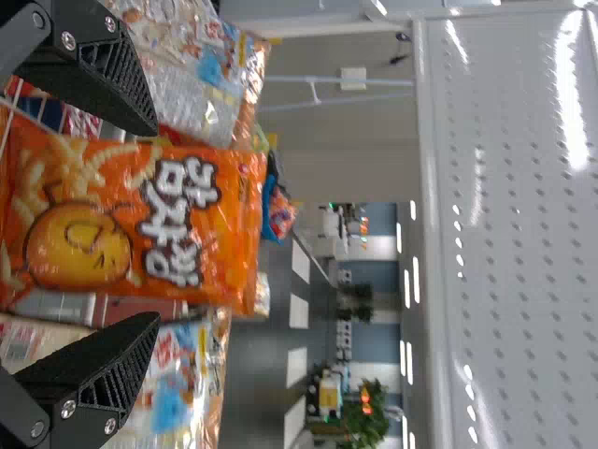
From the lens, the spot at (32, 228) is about 281 mm away.
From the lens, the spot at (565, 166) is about 339 mm away.
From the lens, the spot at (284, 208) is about 1593 mm away.
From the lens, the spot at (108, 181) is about 309 mm away.
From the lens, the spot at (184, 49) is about 374 mm away.
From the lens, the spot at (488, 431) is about 295 mm away.
